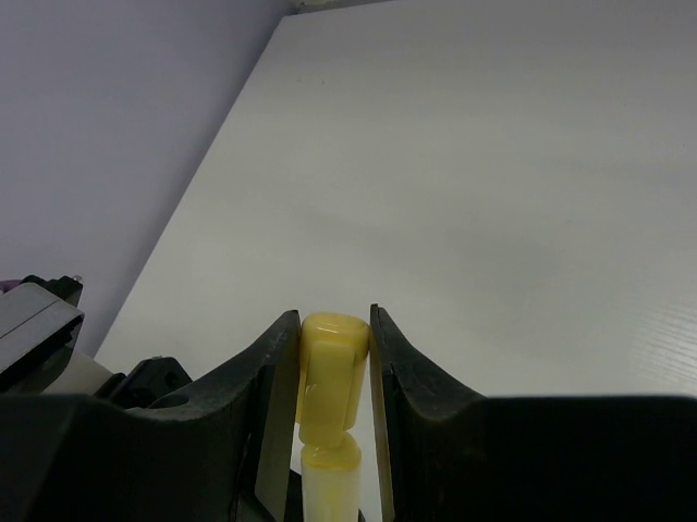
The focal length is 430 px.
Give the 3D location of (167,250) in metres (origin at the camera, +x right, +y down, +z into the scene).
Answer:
(-0.274, -0.020, 0.641)

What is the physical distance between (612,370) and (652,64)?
26.3 cm

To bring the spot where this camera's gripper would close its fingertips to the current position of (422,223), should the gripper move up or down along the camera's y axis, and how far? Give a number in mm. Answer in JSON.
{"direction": "up", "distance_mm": 59}

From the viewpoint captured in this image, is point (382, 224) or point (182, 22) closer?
point (382, 224)

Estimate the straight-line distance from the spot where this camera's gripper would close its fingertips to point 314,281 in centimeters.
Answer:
31.6

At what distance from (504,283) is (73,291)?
30.0 cm

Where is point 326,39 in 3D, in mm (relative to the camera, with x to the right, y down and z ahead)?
(-37, -337, 640)

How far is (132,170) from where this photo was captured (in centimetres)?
63.7

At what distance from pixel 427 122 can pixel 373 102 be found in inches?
3.65

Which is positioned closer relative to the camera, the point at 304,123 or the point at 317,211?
the point at 317,211

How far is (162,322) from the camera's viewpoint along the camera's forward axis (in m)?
0.577

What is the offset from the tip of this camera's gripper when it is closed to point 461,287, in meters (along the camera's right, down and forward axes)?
(0.101, 0.001, 0.224)

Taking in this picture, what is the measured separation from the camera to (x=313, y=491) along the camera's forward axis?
0.167 meters

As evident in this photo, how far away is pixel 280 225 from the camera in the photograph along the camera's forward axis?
0.528 m

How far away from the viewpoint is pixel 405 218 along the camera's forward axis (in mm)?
433

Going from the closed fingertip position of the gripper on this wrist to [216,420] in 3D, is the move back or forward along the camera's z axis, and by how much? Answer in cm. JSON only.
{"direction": "back", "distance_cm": 9.0}

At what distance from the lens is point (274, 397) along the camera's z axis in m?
0.092

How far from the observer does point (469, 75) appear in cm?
46.4

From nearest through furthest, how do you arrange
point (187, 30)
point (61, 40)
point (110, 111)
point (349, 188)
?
1. point (349, 188)
2. point (61, 40)
3. point (110, 111)
4. point (187, 30)

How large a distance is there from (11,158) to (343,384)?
59.4 cm

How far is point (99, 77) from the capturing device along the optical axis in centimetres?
57.5

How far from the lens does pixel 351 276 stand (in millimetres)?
440

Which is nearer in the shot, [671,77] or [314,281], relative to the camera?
[671,77]

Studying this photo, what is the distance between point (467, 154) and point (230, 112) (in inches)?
17.53

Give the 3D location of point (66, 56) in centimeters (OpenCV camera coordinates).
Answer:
(-36.2, -26.6, 54.3)

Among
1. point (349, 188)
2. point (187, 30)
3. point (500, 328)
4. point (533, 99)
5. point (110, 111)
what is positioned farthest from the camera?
point (187, 30)

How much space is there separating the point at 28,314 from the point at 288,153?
45.9cm
